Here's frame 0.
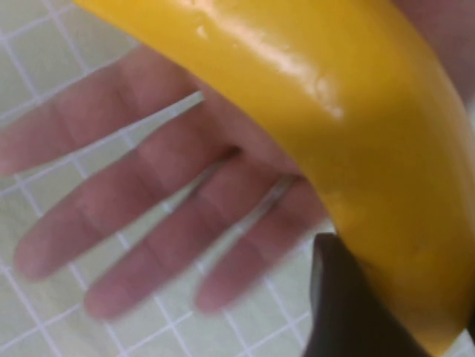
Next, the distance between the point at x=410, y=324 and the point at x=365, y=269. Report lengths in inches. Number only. 0.8
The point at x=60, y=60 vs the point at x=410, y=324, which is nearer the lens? point at x=410, y=324
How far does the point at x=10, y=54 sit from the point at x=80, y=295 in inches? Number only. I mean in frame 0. 6.9
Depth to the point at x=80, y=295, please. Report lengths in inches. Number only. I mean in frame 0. 13.0
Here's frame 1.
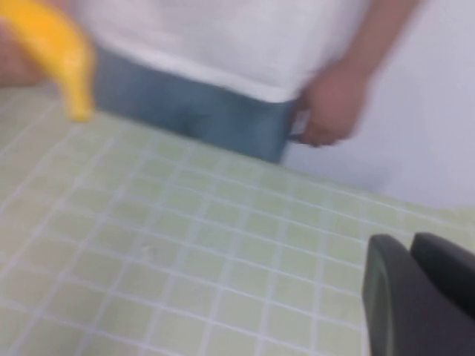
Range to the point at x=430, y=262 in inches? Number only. 4.0
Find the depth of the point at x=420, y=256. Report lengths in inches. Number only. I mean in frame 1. 4.2
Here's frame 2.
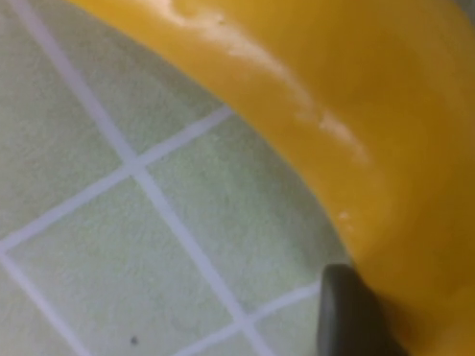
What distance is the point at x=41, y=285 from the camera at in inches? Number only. 5.4
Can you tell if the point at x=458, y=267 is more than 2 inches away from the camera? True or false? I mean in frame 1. True
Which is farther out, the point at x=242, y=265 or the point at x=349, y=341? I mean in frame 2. point at x=242, y=265
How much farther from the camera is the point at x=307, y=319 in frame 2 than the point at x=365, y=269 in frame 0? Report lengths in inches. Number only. 1.5
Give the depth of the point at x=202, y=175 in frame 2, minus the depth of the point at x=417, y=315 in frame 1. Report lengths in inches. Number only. 2.3
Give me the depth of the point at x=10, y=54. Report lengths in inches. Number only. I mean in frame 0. 12.3
